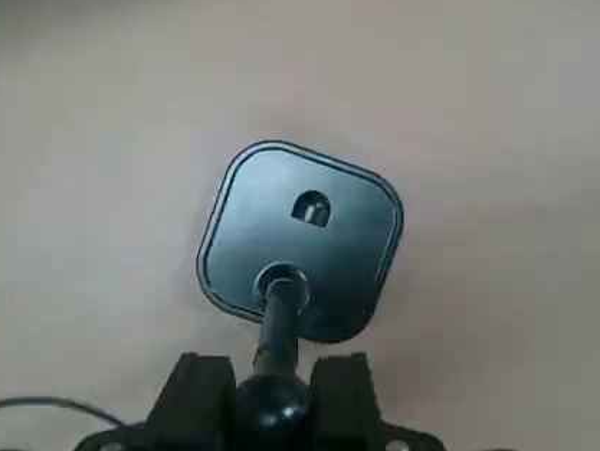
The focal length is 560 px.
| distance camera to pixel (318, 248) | 14.8 in |
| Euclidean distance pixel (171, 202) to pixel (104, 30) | 5.1 in |
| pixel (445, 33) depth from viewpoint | 15.5 in |
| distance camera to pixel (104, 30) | 15.3 in |
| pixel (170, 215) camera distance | 15.3 in |
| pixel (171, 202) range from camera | 15.3 in |
